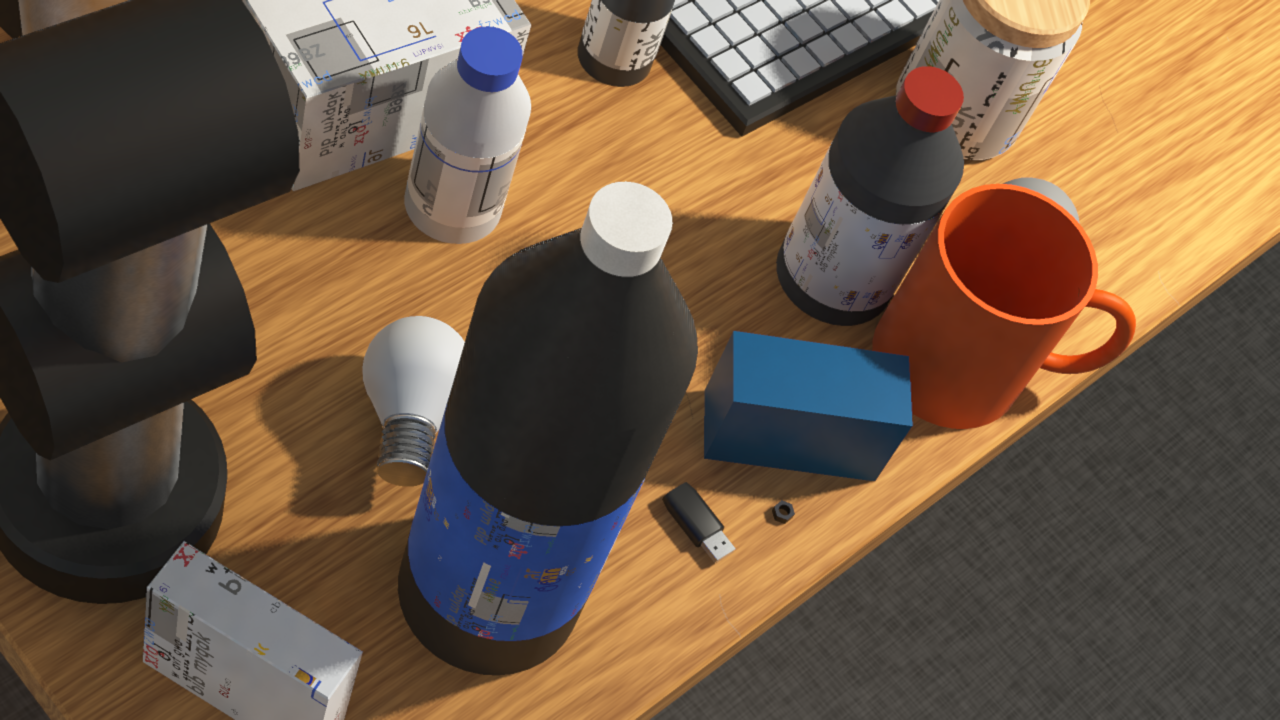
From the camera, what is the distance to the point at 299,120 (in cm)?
104.2

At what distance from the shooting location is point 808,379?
3.373 feet

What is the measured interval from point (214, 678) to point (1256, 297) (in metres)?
1.79

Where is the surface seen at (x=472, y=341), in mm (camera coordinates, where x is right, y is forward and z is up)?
(-64, 795, 7)

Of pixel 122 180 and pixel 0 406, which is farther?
pixel 0 406

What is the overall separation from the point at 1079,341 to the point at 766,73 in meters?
0.23

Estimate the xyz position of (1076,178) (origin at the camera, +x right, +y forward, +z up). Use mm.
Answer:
(253, 1215, 105)

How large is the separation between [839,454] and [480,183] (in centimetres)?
22.6

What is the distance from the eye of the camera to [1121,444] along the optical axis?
7.508 ft

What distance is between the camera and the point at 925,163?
102.1 cm

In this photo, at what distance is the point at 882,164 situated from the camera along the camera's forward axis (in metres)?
1.02

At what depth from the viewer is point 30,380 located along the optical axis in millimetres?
801

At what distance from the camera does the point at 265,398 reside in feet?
3.35

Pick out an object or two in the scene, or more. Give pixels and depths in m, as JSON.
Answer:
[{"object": "block", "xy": [806, 406], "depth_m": 1.020}, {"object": "bottle", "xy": [469, 139], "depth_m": 1.020}]

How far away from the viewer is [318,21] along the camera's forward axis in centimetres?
104.9

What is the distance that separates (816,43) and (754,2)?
0.04 metres

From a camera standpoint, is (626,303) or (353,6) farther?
(353,6)

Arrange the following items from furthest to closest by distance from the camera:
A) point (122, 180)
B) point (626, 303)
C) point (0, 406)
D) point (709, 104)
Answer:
point (709, 104), point (0, 406), point (626, 303), point (122, 180)
